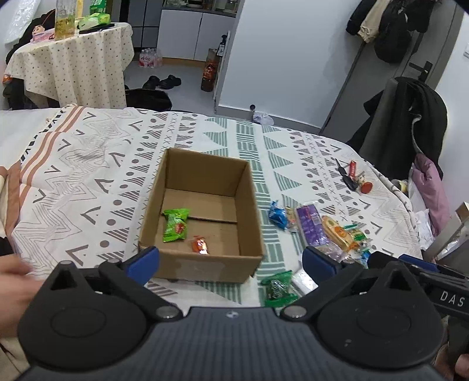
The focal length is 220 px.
Operator: If a photographer sorted just the green snack packet near (176, 224) and the red tag near (353, 176) into near and far layers, would the red tag near (353, 176) go in the foreground or the background?
Robot: the background
Operator: Cropping away the lower part of the picture bit by bit, which of the red tag near (353, 176) or the dark green candy near (276, 289) is the last to remain?
Robot: the red tag
Operator: If this camera image were flipped horizontally twice, which side of the dark green candy near (276, 289) would the red tag near (353, 176) be on: right or left?
Robot: right
Operator: If the dark green candy near (276, 289) drifted to the left in the image and the green snack packet near (176, 224) didn't move, would the two get closer horizontally?
Robot: yes
Operator: If the wrist turned the camera toward the purple bar, would it be turning right or left?
Robot: right
